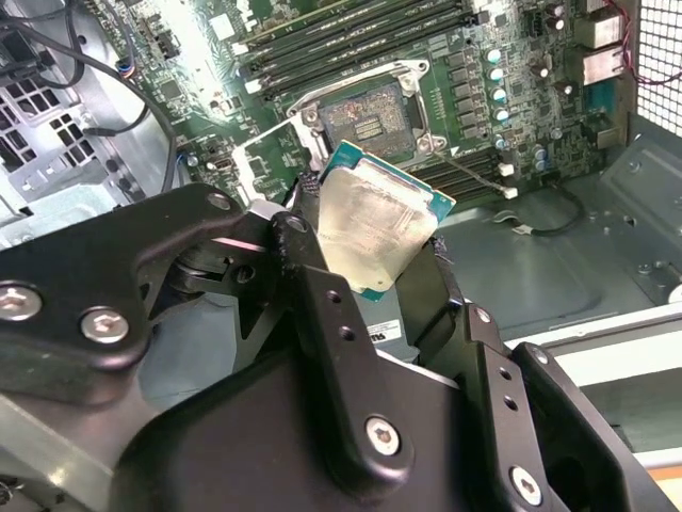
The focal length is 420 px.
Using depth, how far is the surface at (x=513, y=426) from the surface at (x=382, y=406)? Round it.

1in

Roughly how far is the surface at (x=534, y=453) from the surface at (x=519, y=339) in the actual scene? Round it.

6in

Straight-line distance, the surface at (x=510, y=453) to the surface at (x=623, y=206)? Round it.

9in

